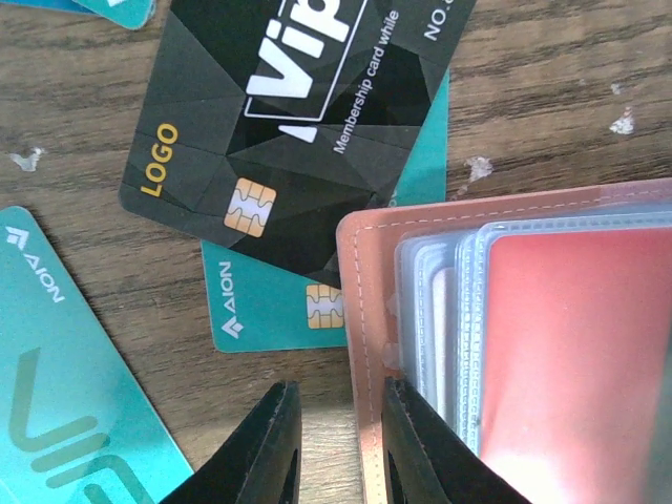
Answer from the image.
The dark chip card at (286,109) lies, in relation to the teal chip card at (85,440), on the right side of it in the image.
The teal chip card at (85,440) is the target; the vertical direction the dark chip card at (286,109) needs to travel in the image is down.
